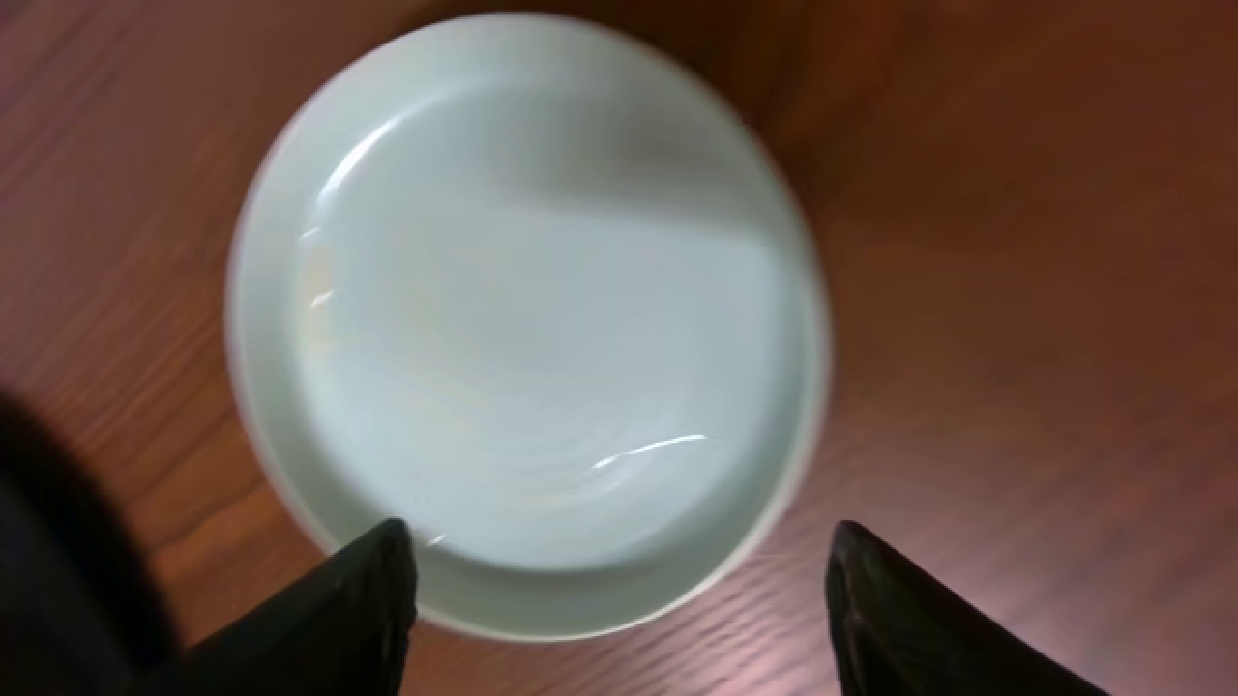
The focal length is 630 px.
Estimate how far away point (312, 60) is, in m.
0.229
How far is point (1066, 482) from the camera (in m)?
0.171
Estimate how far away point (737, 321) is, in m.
0.185
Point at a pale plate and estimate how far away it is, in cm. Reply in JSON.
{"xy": [523, 318], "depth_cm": 20.6}
